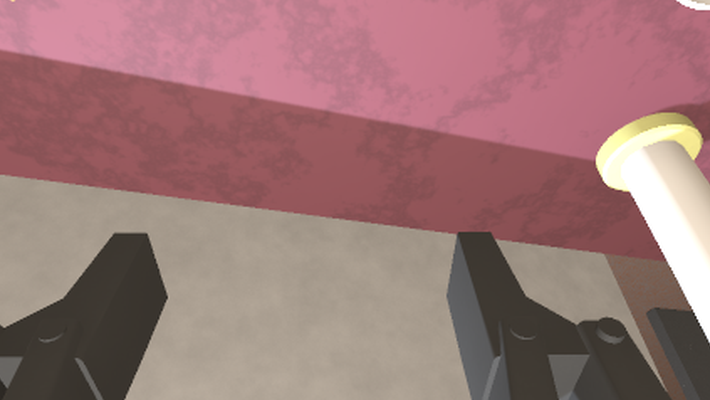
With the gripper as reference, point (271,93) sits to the left.
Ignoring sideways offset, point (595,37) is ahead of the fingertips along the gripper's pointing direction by 30.9 cm.
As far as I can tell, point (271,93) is 40.7 cm from the camera.
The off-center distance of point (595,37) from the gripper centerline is 20.8 cm right.
